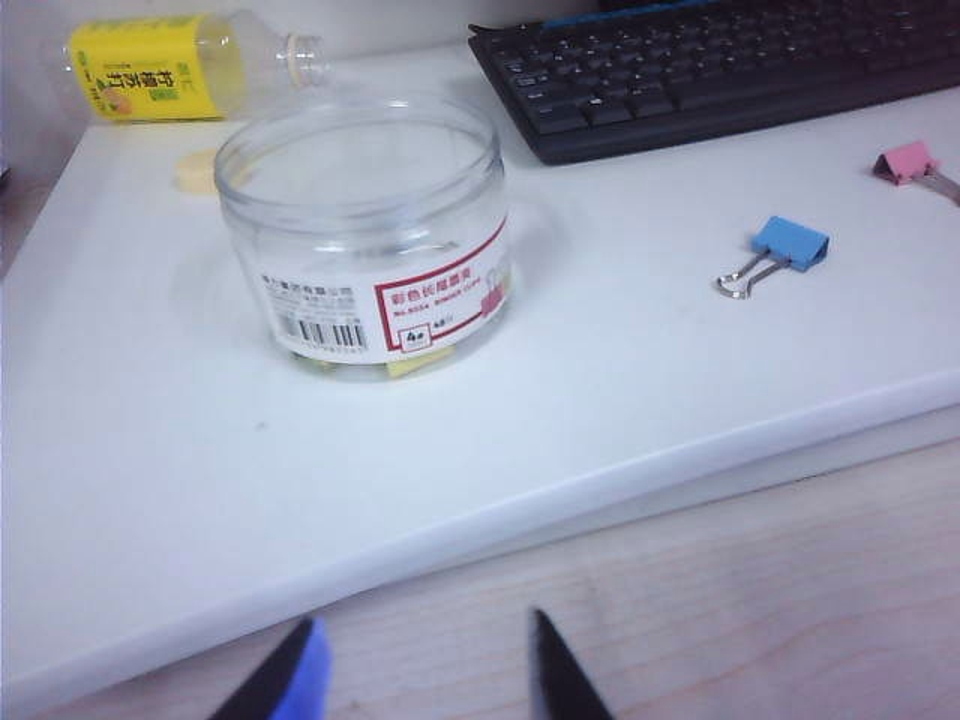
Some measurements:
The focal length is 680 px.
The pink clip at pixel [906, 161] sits 321mm from the gripper's fingertips.
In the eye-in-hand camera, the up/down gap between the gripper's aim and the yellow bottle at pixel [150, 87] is 23mm up.
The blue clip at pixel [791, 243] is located 237mm from the end effector's fingertips.
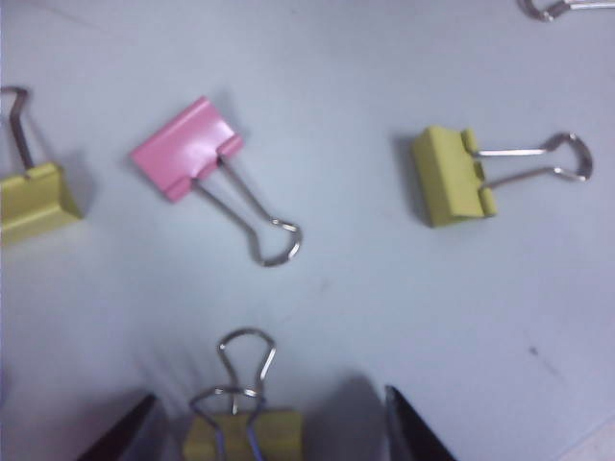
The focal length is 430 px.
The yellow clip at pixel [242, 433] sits 10mm from the gripper's fingertips.
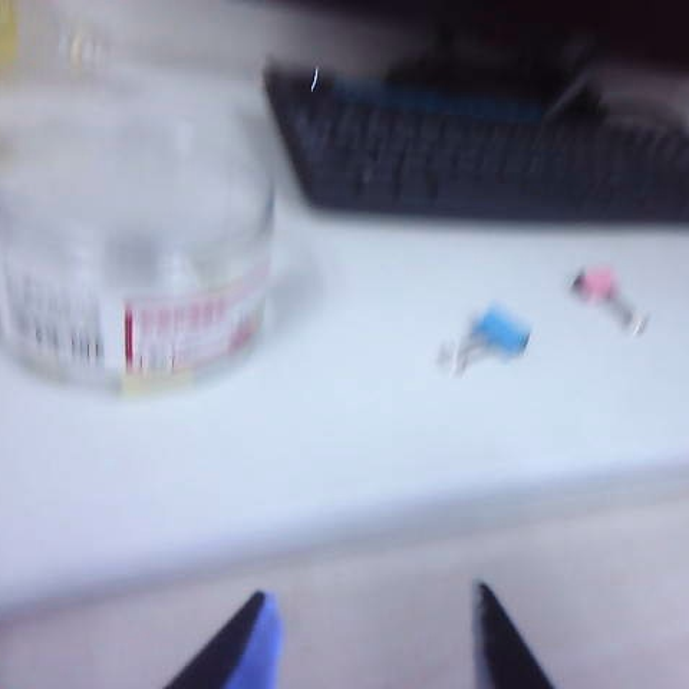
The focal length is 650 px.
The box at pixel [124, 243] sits 154mm from the gripper's fingertips.
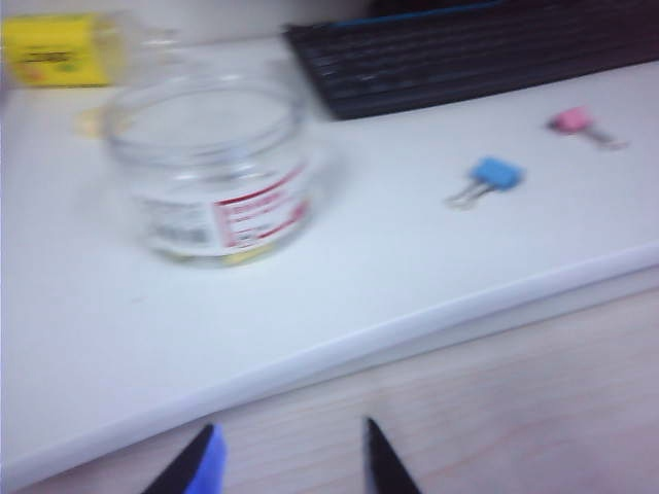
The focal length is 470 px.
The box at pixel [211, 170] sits 141mm from the gripper's fingertips.
